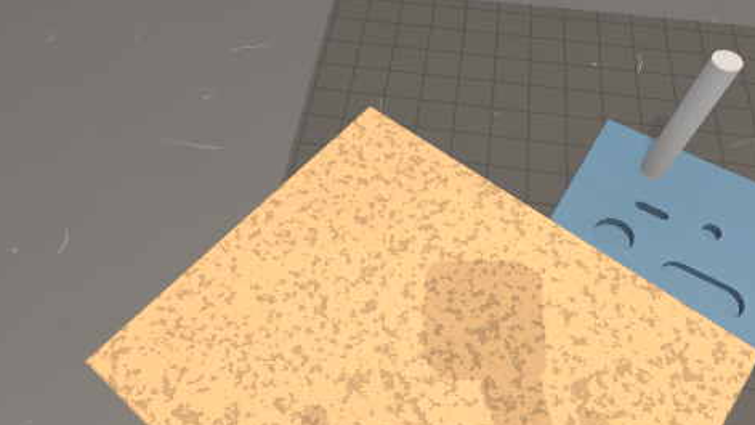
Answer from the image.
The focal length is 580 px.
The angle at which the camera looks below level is 57 deg.
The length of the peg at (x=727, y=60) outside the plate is 7.0 cm.
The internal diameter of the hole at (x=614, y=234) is 1.8 cm.
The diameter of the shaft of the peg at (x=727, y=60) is 1.2 cm.
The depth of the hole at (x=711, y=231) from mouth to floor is 0.5 cm.
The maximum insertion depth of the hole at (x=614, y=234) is 0.5 cm.
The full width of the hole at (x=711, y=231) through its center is 0.9 cm.
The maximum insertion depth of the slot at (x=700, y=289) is 0.4 cm.
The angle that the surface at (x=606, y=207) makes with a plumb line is 90 deg.
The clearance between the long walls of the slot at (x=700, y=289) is 1.7 cm.
